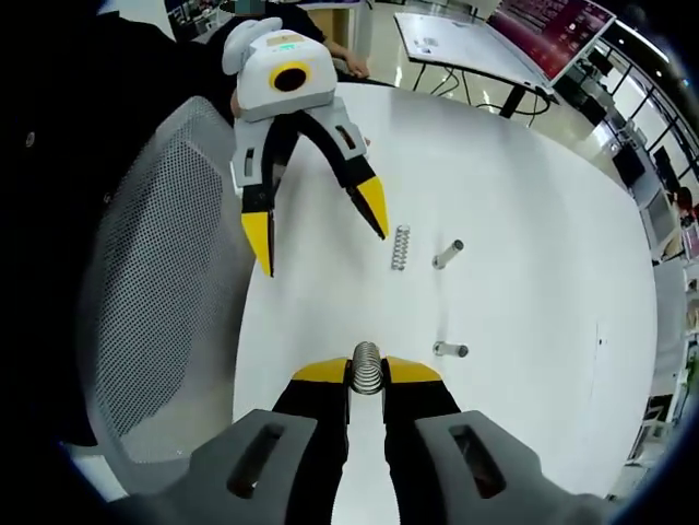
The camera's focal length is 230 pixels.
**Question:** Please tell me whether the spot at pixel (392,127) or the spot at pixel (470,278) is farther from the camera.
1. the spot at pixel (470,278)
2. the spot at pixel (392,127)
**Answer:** 2.

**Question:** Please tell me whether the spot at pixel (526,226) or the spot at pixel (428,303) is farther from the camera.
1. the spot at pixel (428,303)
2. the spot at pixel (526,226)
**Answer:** 2.

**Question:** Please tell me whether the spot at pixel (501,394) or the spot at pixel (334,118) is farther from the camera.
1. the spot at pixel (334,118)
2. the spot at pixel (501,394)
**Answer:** 2.

